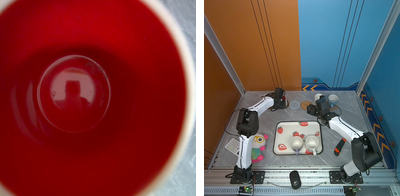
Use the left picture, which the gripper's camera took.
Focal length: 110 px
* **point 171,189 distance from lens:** 6.7 inches
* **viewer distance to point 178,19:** 6.5 inches
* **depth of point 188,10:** 6.6 inches
